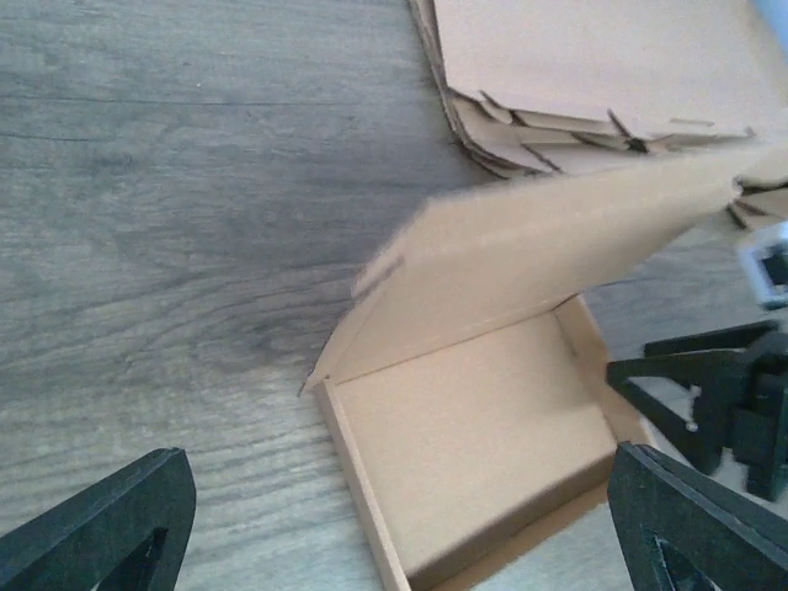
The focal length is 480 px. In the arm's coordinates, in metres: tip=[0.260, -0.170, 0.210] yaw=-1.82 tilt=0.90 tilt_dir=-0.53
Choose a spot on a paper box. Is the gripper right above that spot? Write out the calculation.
Paper box: at (477, 421)
Going straight down, the gripper lands at: (284, 500)
Offset right in the picture ≈ 0.123 m
Offset up in the picture ≈ 0.049 m
Picture right, in the arm's axes = (cos(yaw), sin(yaw)) = (cos(-1.82), sin(-1.82)) = (-0.247, -0.969)
Picture up, in the arm's axes = (-sin(yaw), cos(yaw)) = (0.969, -0.247)
Move = offset right · picture right + offset up · picture up = 0.123 · (-0.247, -0.969) + 0.049 · (0.969, -0.247) = (0.017, -0.131) m
Target = tip + move = (0.260, -0.170) + (0.017, -0.131) = (0.277, -0.301) m
Length of the move = √(0.017² + (-0.131)²) = 0.132 m
Lined up (within 0.02 m)? 0.132 ≥ 0.02, so no
